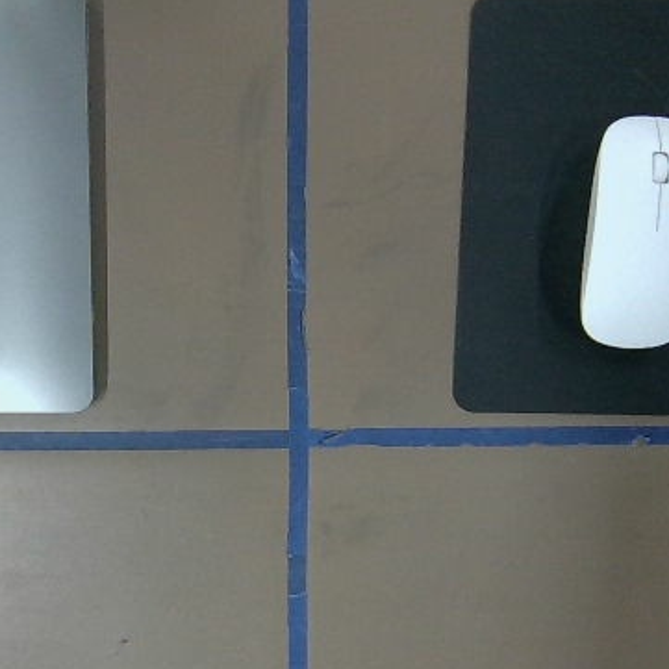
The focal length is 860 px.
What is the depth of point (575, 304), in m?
0.437
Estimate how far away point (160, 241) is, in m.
0.437
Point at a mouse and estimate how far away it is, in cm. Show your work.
Pixel: (649, 219)
Endpoints: (636, 350), (662, 118)
Size in the image = sqrt((662 - 636)**2 + (350 - 118)**2) = 233 px
Physical size ~ 11.1 cm
Depth = focal length * physical size / size in the image = 860 * 11.1 / 233 = 41.0 cm
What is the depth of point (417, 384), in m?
0.444
